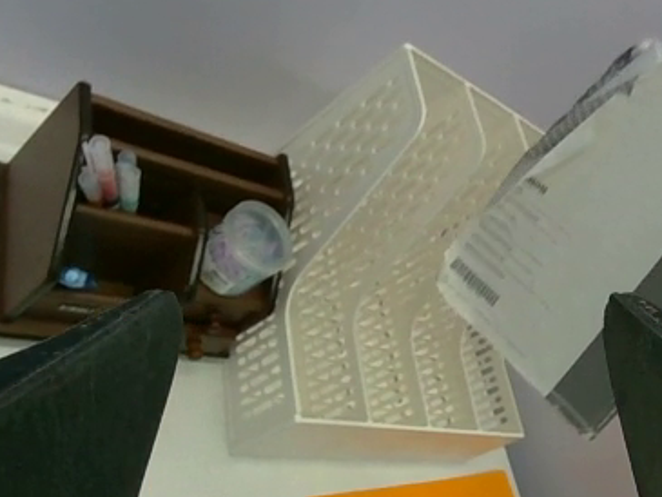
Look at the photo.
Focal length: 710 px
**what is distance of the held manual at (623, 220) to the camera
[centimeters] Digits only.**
47.5

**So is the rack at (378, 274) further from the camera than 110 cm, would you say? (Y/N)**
N

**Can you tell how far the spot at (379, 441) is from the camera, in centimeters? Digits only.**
65.7

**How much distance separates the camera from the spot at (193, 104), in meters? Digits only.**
0.703

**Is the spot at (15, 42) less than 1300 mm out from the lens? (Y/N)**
Y

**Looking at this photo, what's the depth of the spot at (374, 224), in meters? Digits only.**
0.614

